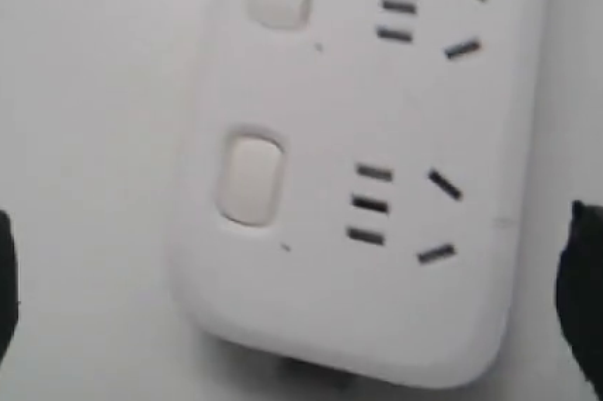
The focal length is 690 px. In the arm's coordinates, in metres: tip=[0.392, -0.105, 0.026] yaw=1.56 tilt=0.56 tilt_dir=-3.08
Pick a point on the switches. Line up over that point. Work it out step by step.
Switches: pixel (250, 177)
Going straight down, the gripper lands at: (296, 278)
Offset right in the picture ≈ -0.010 m
Offset up in the picture ≈ 0.021 m
Picture right, in the arm's axes = (cos(yaw), sin(yaw)) = (cos(1.56), sin(1.56)) = (0.011, 1.000)
Picture up, in the arm's axes = (-sin(yaw), cos(yaw)) = (-1.000, 0.011)
Move = offset right × picture right + offset up × picture up = -0.010 × (0.011, 1.000) + 0.021 × (-1.000, 0.011) = (-0.021, -0.010) m
New position = tip + move = (0.392, -0.105) + (-0.021, -0.010) = (0.371, -0.115) m
Length of the move = √((-0.021)² + (-0.010)²) = 0.023 m
Lined up before moving (within 0.02 m)? 0.023 ≥ 0.02, so no
